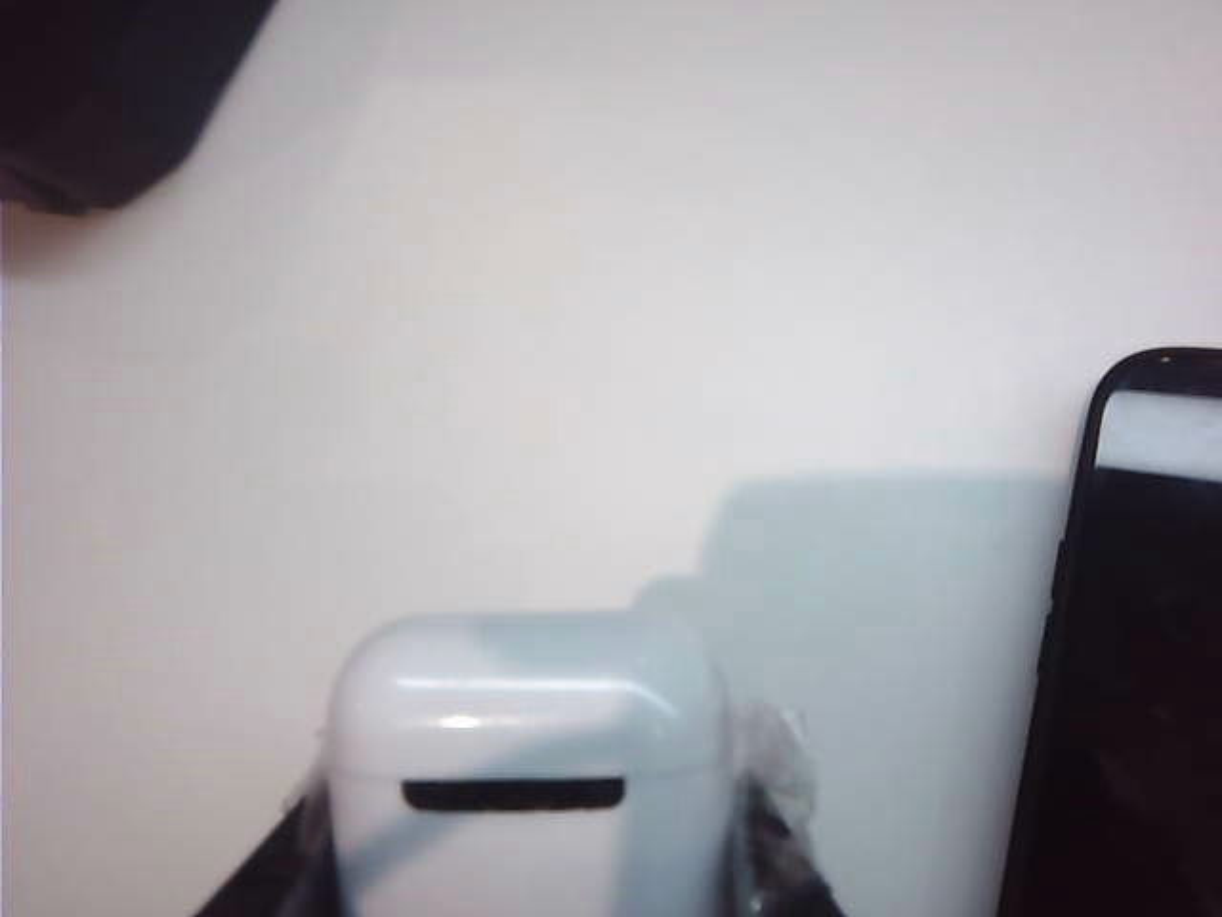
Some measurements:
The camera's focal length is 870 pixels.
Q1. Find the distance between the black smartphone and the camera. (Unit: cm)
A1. 14.5 centimetres

